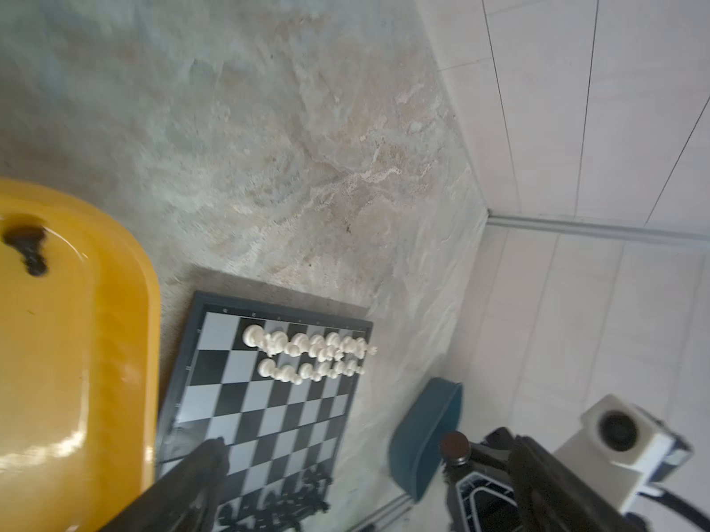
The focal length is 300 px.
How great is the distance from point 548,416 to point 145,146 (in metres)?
0.845

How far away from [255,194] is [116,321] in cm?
13.6

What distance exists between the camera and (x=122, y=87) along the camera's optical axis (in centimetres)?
19.4

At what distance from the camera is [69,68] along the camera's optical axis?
17.7 cm

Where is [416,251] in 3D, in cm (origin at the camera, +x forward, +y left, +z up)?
(51.6, -10.6, 2.2)

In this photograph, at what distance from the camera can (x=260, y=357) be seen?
0.908 ft

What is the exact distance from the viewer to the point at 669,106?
0.423 m

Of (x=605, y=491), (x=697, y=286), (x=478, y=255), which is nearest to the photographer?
(x=605, y=491)

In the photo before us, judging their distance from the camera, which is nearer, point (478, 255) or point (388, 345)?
point (388, 345)

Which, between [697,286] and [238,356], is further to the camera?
[697,286]

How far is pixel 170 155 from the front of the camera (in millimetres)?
219

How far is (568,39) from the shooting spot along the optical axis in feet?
1.305

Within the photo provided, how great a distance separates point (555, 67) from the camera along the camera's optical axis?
1.434 ft

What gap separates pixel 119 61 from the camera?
19.1 centimetres

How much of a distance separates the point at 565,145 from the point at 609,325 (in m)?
0.396

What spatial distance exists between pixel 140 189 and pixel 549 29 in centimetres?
50.1

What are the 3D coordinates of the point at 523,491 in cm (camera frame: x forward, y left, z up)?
(7.9, -4.8, -6.0)

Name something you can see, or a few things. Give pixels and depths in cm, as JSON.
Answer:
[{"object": "dark blue bin", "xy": [425, 432], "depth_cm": 56.0}]
